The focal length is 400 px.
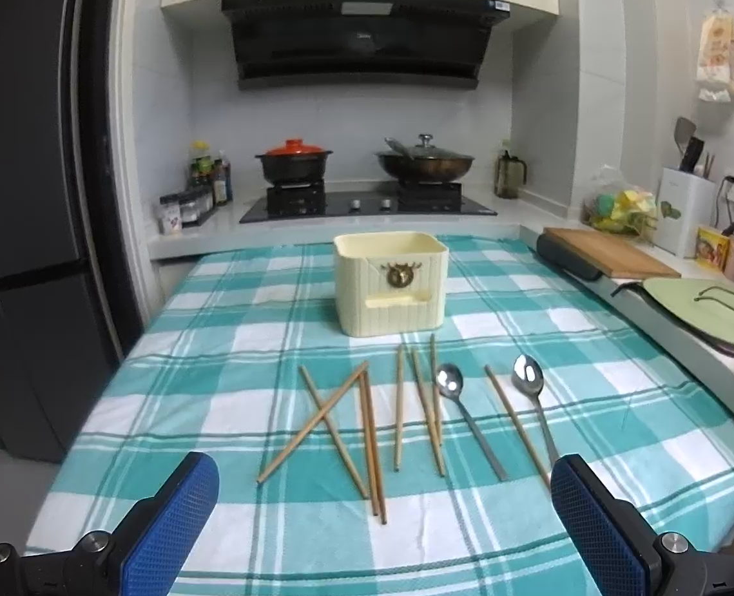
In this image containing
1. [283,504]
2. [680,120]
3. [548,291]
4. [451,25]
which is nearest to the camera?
[283,504]

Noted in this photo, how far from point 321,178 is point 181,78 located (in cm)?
64.6

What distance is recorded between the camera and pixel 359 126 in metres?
1.440

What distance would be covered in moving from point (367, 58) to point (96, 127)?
2.957ft

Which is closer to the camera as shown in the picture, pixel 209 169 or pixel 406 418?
pixel 406 418

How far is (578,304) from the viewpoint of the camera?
70.3 centimetres

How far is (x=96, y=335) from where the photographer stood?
95.6cm

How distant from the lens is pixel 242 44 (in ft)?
3.613

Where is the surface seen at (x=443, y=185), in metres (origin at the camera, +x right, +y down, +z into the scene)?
(0.243, -0.371, 1.249)

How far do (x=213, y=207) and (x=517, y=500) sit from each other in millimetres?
1289

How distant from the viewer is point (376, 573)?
246mm

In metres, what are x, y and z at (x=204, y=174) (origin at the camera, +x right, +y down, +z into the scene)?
(-0.577, -0.452, 1.294)

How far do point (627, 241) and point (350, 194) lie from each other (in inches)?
36.82

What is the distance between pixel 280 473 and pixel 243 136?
137.5 cm

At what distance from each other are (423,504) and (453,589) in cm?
8.8

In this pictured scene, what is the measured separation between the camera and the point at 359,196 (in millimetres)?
1342

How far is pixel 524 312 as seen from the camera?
66.3cm

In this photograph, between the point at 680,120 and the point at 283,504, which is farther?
the point at 680,120

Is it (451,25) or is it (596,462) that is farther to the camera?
(451,25)

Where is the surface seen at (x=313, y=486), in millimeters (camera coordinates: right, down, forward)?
(-50, 170, 331)

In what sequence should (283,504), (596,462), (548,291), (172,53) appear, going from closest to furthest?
1. (283,504)
2. (596,462)
3. (548,291)
4. (172,53)

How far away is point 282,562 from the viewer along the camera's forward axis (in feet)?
0.834

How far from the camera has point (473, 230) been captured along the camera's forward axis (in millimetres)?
1047
